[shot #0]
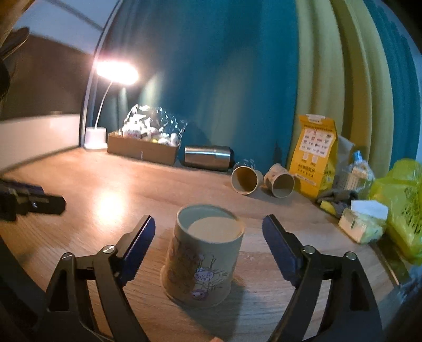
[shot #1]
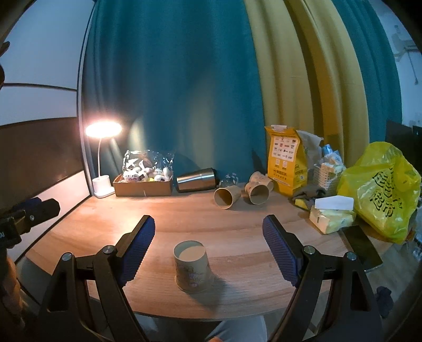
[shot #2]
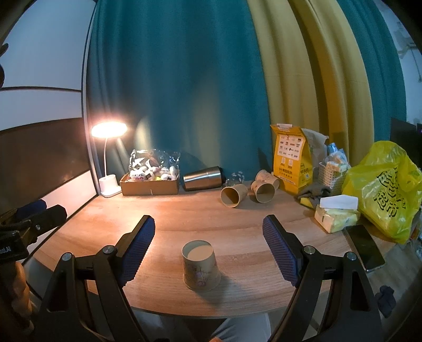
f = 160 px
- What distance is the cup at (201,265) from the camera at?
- 22.8cm from the camera.
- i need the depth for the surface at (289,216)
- Somewhere near 43.8cm.
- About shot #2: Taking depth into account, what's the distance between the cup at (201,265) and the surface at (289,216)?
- My estimate is 33.3cm.
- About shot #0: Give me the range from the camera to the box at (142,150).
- Roughly 49.8cm.
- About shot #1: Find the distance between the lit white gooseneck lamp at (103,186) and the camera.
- I'd say 63.1cm.
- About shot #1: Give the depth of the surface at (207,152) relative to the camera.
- I'd estimate 71.7cm.
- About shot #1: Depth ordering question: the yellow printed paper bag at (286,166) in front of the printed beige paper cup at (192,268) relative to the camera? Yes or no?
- No
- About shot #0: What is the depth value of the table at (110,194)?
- Maybe 26.2cm.
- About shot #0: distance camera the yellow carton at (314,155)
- 43.4cm from the camera.
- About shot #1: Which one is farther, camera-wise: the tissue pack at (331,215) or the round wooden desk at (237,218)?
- The round wooden desk lies farther out.
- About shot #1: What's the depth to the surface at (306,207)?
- Roughly 44.3cm.
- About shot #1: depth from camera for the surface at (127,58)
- It's roughly 52.9cm from the lens.
